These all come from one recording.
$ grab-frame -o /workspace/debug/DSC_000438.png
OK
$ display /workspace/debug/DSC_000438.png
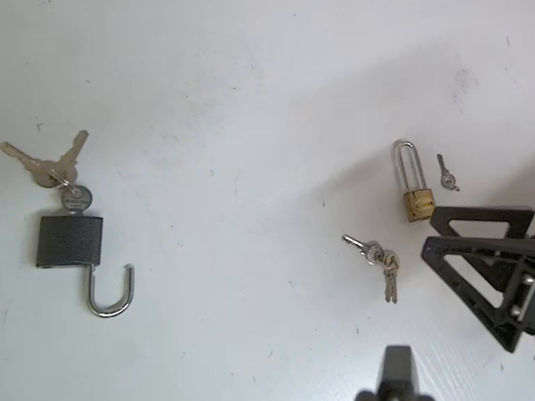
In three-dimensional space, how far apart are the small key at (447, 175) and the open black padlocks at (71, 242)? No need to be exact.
Straight line: 313 millimeters.

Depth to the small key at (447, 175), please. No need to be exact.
The depth is 435 millimeters.

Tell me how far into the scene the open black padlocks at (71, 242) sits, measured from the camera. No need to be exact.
About 326 millimeters.

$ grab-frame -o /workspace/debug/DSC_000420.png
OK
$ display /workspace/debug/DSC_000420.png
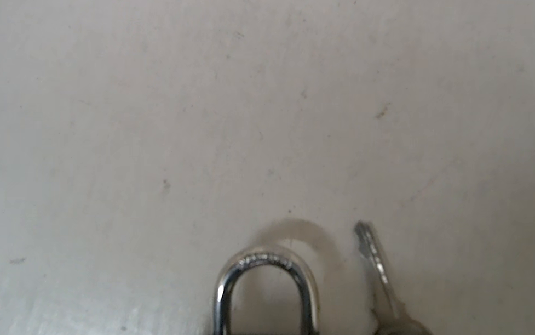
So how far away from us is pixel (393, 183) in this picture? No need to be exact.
The camera is 104 millimeters from pixel (393, 183).

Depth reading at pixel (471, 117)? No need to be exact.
Depth: 105 millimeters.

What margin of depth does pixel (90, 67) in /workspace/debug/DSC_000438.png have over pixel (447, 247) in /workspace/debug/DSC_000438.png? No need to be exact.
My estimate is 89 millimeters.

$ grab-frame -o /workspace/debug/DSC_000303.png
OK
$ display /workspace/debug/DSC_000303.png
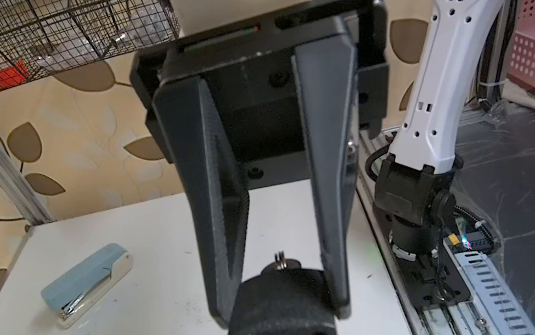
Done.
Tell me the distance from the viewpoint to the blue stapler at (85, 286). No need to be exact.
The camera is 567 millimeters from the blue stapler at (85, 286).

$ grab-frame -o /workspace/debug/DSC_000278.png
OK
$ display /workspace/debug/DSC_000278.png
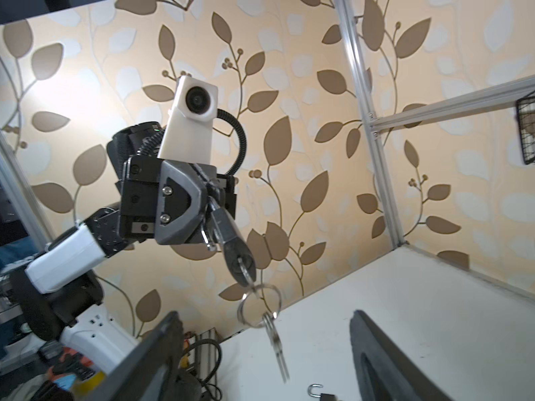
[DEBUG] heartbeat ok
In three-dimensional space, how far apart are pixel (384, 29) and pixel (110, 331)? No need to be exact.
Somewhere around 932 millimeters.

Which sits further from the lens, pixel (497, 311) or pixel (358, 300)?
The farther one is pixel (358, 300).

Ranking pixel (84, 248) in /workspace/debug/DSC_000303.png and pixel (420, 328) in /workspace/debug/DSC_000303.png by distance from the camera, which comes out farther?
Farther: pixel (84, 248) in /workspace/debug/DSC_000303.png

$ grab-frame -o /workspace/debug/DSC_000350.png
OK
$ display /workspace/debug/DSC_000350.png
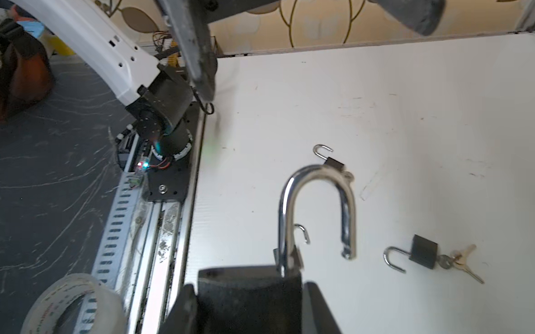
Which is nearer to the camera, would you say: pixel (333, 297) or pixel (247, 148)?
Pixel (333, 297) is nearer.

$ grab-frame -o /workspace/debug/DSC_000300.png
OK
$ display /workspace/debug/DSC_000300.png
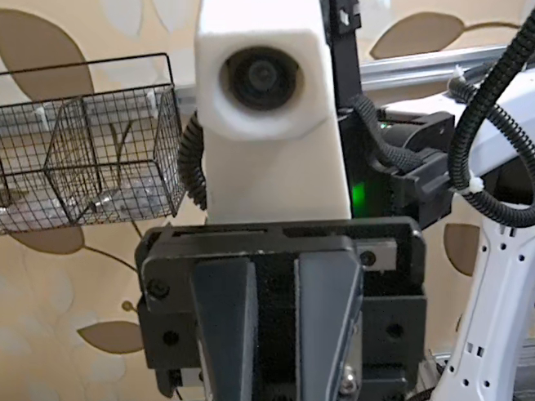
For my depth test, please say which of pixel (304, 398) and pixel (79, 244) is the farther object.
I think pixel (79, 244).

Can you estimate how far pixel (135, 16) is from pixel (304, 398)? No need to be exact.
636 millimeters

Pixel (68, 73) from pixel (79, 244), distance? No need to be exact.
Estimated: 229 millimeters.

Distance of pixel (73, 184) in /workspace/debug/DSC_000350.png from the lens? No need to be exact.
Its depth is about 504 millimeters.

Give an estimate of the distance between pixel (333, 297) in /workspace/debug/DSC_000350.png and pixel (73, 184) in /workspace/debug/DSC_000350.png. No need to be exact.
roughly 439 millimeters

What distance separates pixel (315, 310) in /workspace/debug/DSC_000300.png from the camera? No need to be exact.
Roughly 158 millimeters.

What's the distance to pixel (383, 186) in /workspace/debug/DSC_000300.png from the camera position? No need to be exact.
Depth: 288 millimeters.

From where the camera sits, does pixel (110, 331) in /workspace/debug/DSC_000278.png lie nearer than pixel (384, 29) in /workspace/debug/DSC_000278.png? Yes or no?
Yes.

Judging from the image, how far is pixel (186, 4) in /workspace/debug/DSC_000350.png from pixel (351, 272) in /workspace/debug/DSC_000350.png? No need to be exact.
Around 386 millimeters.

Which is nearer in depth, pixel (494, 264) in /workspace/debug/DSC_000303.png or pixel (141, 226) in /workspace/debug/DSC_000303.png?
Pixel (494, 264) in /workspace/debug/DSC_000303.png sits closer.

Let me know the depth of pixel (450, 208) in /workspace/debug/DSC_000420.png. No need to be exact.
Its depth is about 103 millimeters.

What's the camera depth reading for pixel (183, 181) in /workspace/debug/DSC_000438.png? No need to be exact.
Close to 365 millimeters.

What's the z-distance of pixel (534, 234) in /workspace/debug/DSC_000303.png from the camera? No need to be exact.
It's roughly 528 millimeters from the lens.

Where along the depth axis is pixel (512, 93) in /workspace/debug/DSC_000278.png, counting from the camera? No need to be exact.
About 411 millimeters from the camera.

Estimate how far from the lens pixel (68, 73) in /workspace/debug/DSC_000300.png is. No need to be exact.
Roughly 709 millimeters.

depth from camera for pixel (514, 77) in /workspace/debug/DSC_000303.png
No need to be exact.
Somewhere near 795 millimeters.

